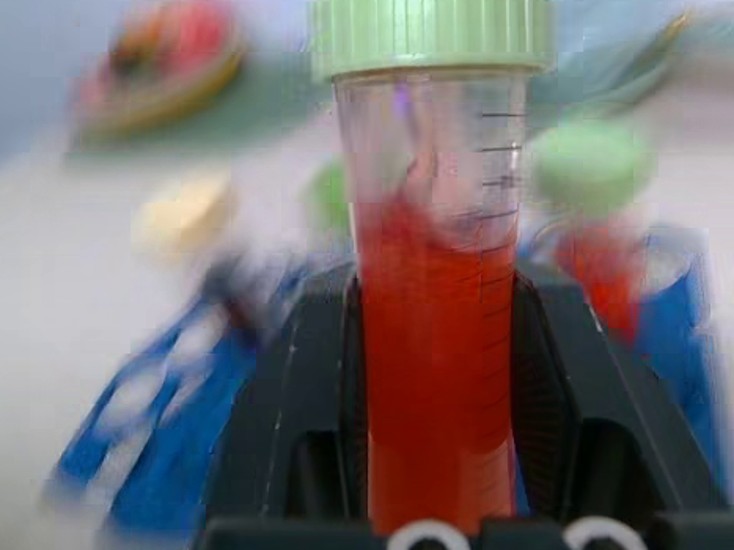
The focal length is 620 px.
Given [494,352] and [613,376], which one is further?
[494,352]

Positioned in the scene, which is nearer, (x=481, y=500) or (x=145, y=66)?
(x=481, y=500)

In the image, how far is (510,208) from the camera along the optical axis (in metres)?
0.08

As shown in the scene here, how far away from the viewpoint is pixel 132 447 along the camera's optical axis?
250mm

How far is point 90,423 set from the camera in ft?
0.86

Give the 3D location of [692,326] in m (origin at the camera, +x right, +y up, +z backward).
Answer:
(0.114, -0.018, -0.214)

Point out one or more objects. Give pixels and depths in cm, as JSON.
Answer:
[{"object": "green cap", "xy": [431, 24], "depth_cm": 6.9}]

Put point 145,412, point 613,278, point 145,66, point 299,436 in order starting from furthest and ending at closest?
point 145,66 → point 145,412 → point 613,278 → point 299,436

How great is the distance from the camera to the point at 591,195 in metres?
0.16

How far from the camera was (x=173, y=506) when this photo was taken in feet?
0.76

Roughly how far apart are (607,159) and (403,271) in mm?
110

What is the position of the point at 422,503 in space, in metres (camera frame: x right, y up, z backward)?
(0.008, -0.035, -0.094)

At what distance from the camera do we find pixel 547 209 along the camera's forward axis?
6.69 inches

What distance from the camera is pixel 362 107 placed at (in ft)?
0.26

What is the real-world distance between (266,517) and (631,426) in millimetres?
38

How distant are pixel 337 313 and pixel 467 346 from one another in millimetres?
19

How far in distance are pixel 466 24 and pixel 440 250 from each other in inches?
1.07

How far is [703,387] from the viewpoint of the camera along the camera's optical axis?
199 millimetres
